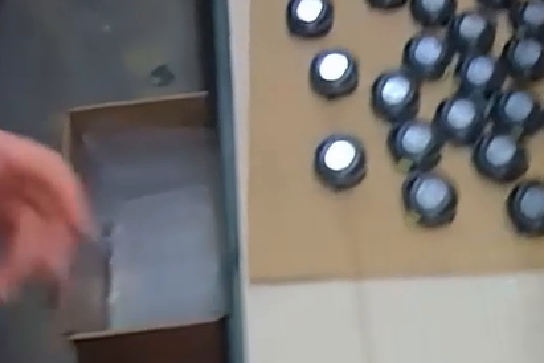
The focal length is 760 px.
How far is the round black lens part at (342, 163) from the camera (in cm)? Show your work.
Opposite edges: (339, 135), (339, 191)
True span ~ 3.1 cm
Span in the image = 191 - 135 = 56 px
Depth = focal length * true span / span in the image = 760 * 3.1 / 56 = 42.1 cm
